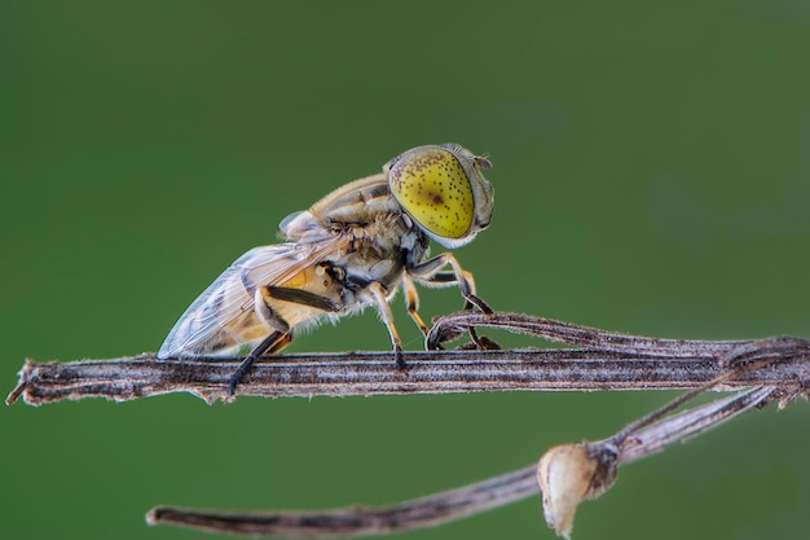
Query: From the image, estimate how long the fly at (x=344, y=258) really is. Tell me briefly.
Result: Around 0.4 inches, longest side.
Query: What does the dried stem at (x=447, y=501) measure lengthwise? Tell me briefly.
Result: around 0.6 inches
